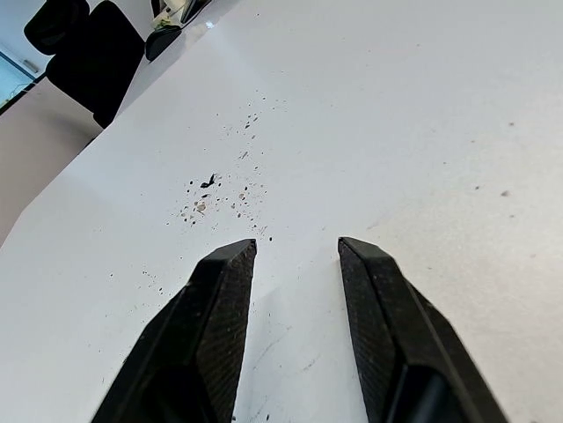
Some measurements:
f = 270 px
[request] Depth to the spot at pixel (180, 247), please. Give it in centimetres.
[reply] Approximately 19.2 cm.
[request] Which of the spot at pixel (182, 241) or the spot at pixel (407, 197) is the shorter distance from the camera?
[reply] The spot at pixel (407, 197) is the nearer one.
[request] distance from camera to the spot at pixel (128, 250)? Give it in centimetres.
[reply] It's 22.8 cm away.
[request] What's the depth of the spot at pixel (130, 299) in this frame? Give it in centimetres.
[reply] Roughly 19.1 cm.
[request] What's the length of the vector from the spot at pixel (180, 247) to the spot at pixel (407, 197)? Give it in centimetres.
[reply] My estimate is 15.2 cm.
